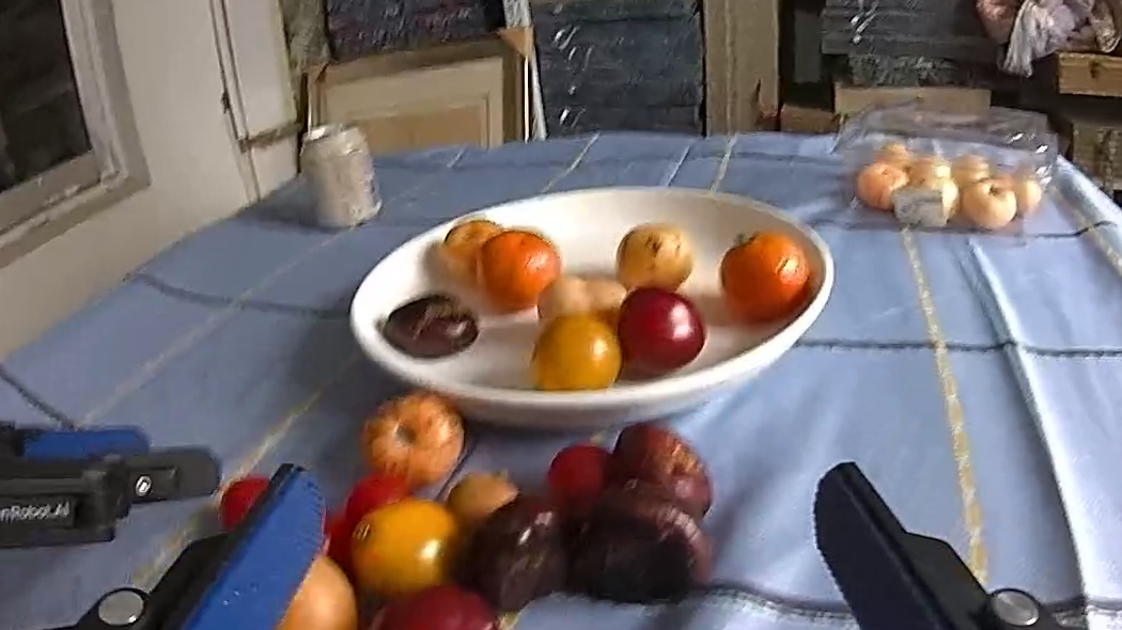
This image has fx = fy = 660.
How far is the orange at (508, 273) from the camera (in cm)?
36.3
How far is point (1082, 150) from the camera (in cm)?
101.5
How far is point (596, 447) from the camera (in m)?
0.24
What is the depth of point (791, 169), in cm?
57.2
